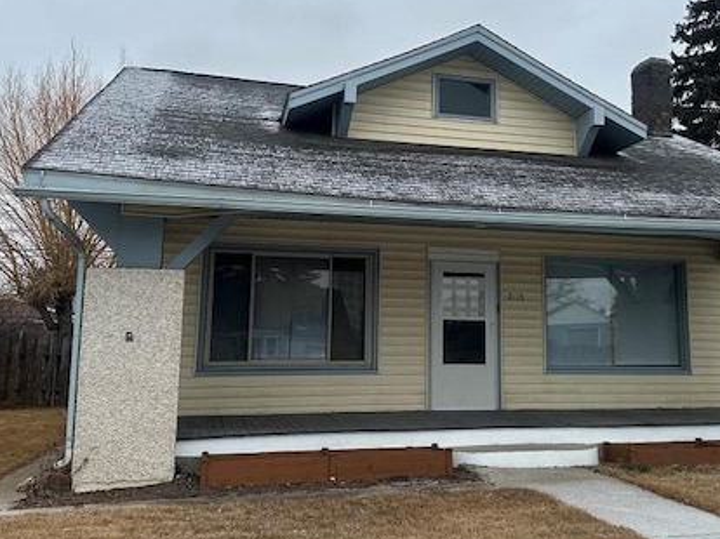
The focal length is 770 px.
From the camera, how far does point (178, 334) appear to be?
7.14 metres

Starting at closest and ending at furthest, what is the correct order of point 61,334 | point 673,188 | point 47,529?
point 47,529 → point 673,188 → point 61,334

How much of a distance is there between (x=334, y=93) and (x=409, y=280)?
244 centimetres

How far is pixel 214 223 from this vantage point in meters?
7.28

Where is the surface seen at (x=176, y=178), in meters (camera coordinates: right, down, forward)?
(-1.57, -0.79, 6.77)

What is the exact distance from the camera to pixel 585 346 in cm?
983

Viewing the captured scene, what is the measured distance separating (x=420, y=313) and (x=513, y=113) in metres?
3.06

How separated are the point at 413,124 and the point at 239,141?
7.91 feet

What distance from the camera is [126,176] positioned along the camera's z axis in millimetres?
6578

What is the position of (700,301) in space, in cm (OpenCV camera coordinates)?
(458, 44, 1005)

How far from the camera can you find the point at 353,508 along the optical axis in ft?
20.0

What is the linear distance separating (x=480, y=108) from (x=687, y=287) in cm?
368

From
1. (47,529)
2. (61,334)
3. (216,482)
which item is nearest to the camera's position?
(47,529)

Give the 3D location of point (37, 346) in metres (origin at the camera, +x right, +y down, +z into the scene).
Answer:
(-6.67, 1.58, 16.84)

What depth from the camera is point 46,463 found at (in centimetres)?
878

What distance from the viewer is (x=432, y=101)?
32.6 feet

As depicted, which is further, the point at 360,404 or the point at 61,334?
the point at 61,334

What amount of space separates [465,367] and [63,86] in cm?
1572

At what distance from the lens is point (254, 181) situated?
7.10 m

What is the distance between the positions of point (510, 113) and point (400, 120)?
155cm

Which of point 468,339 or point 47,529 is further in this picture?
point 468,339

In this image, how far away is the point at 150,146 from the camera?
25.0ft
